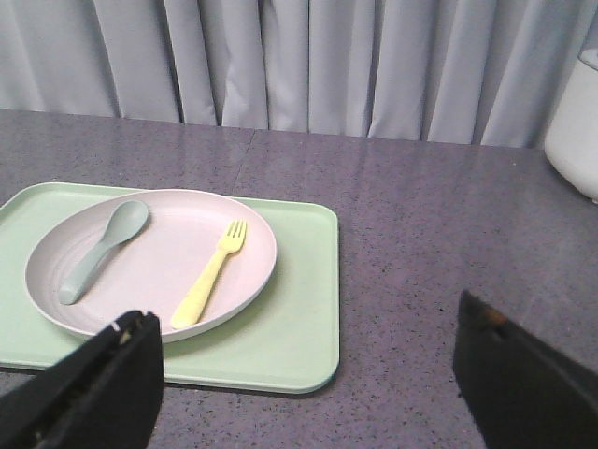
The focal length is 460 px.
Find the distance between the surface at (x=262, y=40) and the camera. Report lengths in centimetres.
It's 73.6 cm away.
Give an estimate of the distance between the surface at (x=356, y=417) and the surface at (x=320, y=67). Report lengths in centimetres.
Just about 53.9 cm.
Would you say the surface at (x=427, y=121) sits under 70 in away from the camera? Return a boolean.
true
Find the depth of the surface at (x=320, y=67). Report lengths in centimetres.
72.2 cm, roughly.
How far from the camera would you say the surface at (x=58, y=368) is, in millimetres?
The depth is 85 mm.
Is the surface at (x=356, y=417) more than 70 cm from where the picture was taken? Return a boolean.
false
